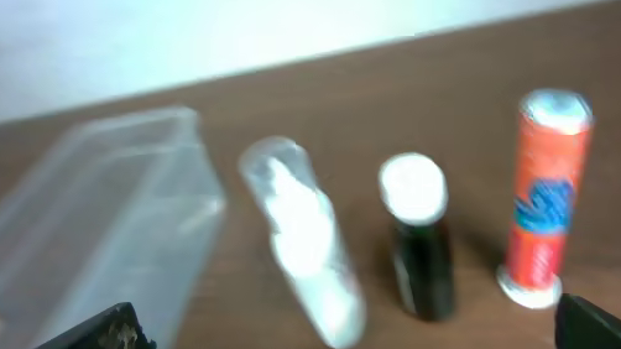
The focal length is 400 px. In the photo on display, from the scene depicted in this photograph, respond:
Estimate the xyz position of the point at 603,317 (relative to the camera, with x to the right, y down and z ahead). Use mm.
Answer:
(55, 27, 72)

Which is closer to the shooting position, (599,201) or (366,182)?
(599,201)

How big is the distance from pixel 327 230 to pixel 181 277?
176mm

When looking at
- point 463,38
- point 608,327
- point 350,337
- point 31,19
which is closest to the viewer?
point 608,327

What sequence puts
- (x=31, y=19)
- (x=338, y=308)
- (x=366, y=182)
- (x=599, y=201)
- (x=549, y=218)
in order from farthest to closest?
1. (x=31, y=19)
2. (x=366, y=182)
3. (x=599, y=201)
4. (x=338, y=308)
5. (x=549, y=218)

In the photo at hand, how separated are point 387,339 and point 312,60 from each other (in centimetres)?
46.3

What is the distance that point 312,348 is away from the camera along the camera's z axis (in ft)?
0.880

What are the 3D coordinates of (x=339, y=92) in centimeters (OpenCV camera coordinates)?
(3.8, -10.6, 51.9)

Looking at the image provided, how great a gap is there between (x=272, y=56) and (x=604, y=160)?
18.49 inches

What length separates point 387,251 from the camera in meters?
0.309

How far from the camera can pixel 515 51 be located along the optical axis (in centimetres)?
47.9

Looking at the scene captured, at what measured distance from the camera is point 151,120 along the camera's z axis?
1.227 ft

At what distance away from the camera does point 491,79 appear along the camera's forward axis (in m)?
0.447

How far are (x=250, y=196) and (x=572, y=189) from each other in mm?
290

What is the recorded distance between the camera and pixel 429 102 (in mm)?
446

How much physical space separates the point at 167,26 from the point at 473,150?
0.489m

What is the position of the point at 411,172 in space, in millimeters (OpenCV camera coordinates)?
(53, -1, 206)

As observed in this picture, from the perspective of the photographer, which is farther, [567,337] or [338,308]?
[338,308]

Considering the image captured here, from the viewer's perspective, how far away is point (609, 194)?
290 millimetres

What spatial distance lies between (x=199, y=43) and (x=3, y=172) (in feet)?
1.134

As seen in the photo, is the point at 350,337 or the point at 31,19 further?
the point at 31,19

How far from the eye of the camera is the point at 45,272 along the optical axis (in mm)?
383

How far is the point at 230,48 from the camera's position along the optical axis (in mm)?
631
